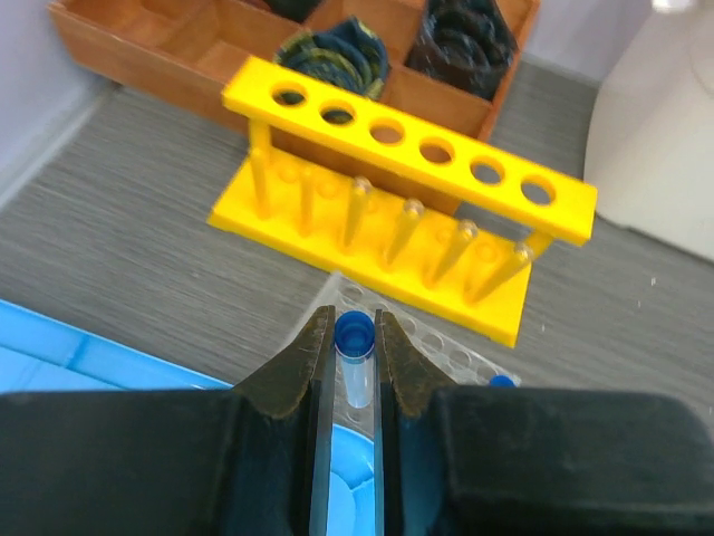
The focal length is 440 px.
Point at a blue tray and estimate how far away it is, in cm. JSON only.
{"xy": [48, 354], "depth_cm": 26.0}
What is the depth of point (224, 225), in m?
0.313
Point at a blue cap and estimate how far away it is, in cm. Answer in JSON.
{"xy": [353, 326], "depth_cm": 13.9}
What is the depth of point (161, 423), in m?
0.033
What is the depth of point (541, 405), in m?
0.034
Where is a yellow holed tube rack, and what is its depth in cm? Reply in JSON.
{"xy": [365, 242], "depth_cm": 31.0}
